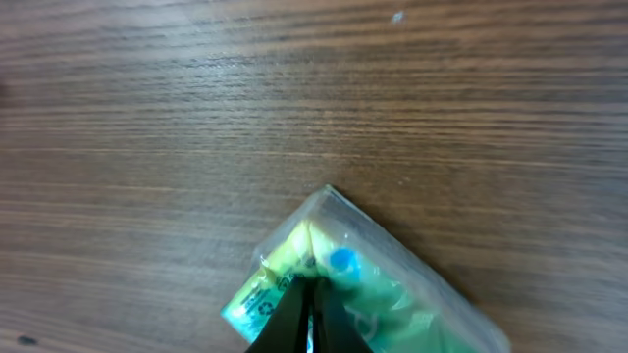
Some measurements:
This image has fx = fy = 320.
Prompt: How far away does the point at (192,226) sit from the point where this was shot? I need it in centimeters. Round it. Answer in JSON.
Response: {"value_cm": 12}

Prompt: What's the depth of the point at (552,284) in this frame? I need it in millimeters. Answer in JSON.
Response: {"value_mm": 96}

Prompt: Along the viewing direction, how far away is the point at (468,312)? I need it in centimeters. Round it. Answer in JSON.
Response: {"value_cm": 10}

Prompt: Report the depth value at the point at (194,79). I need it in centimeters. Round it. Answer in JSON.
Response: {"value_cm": 10}

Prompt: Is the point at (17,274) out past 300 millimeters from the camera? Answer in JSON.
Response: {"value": false}

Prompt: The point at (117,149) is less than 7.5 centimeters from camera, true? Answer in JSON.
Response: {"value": false}

